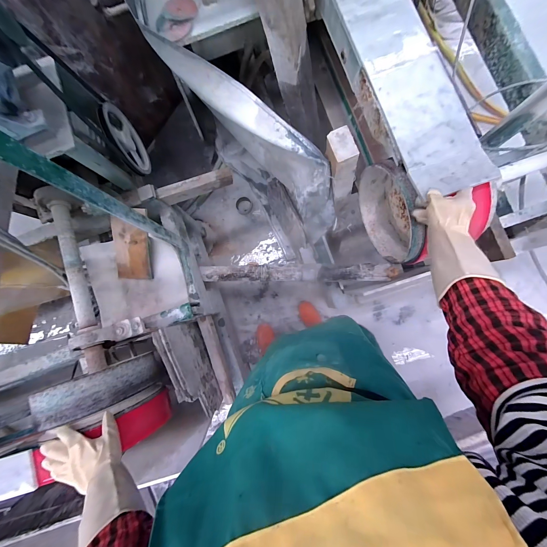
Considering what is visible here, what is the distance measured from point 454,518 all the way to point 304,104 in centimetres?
94.3

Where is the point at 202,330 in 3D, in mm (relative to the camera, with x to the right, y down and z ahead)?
(-260, 208, 892)

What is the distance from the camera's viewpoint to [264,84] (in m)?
1.172

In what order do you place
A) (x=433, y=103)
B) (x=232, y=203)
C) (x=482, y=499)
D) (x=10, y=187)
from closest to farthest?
(x=482, y=499) → (x=433, y=103) → (x=10, y=187) → (x=232, y=203)

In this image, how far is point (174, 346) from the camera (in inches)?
27.29

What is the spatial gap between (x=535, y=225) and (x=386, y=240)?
66.2 cm

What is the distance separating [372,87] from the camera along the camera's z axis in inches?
20.28

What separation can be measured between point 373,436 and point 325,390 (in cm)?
11.4

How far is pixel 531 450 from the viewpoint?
181mm

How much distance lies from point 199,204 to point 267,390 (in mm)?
1146

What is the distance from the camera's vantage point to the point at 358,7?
53.8 cm

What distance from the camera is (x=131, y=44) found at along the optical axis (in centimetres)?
99.7

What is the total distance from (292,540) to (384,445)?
0.297 ft

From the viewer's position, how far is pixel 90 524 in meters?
0.339

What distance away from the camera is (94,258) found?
86.2 centimetres

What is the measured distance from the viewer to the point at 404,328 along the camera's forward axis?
3.849ft

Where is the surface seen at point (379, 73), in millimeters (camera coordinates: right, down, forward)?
(228, -429, 521)

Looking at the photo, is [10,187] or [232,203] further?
[232,203]

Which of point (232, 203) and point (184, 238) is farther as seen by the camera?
point (232, 203)

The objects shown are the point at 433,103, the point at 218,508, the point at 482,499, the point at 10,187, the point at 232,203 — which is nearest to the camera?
the point at 482,499

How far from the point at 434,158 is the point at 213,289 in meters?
0.891

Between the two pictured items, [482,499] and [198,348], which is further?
[198,348]

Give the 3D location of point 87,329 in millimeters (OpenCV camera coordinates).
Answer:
(-479, 144, 626)
